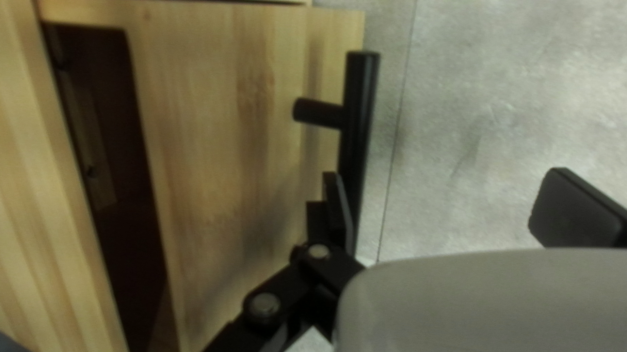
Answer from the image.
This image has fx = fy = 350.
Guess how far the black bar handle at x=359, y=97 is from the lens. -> The camera is 0.129 m from the black bar handle at x=359, y=97.
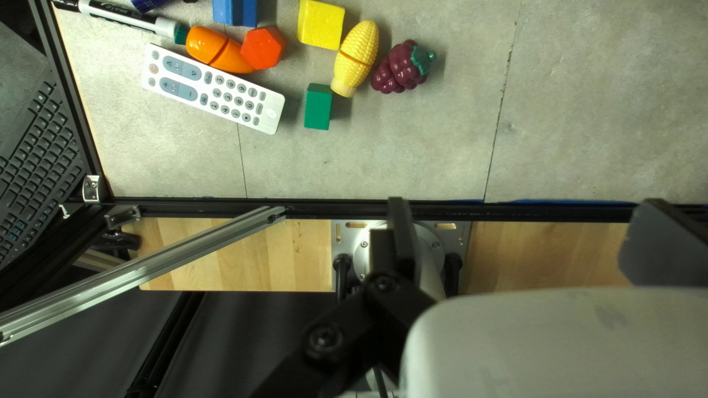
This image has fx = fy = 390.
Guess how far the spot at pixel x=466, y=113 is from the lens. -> The camera is 0.457 m from the spot at pixel x=466, y=113.
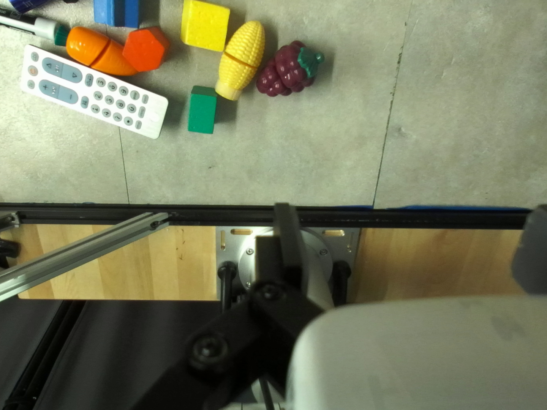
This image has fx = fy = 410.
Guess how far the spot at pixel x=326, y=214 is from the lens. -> The camera is 0.517 m from the spot at pixel x=326, y=214.
